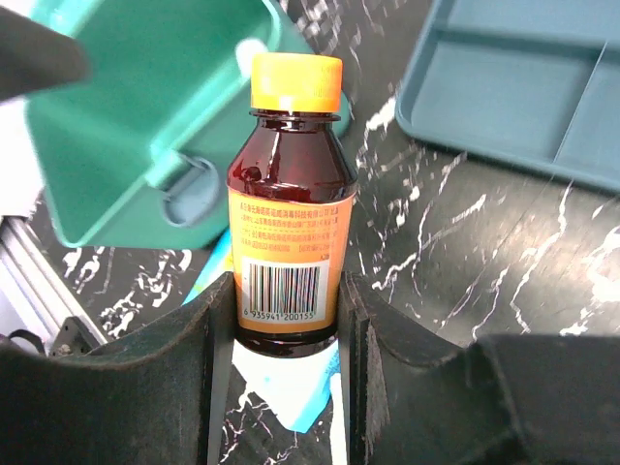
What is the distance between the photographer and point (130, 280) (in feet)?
1.369

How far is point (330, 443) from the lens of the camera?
0.297 meters

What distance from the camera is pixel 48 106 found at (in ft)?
1.043

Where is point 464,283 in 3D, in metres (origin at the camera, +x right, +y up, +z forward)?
(0.106, -0.033, 0.262)

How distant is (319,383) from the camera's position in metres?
0.286

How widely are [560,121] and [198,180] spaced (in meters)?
0.234

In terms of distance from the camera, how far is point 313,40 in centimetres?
33.5

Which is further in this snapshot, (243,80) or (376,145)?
(376,145)

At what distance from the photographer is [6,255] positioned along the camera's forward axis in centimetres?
54.4

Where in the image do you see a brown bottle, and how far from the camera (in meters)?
(289, 213), 0.115 meters

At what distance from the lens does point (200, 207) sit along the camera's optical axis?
0.233 m

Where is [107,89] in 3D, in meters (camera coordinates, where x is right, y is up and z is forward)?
(-0.184, 0.132, 0.341)

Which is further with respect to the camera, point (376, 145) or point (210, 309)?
point (376, 145)

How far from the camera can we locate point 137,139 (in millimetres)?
399

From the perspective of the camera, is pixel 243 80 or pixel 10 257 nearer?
pixel 243 80

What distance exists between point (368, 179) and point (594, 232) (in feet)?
0.499

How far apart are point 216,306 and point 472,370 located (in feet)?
0.268

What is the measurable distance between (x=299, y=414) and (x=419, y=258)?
0.149 meters
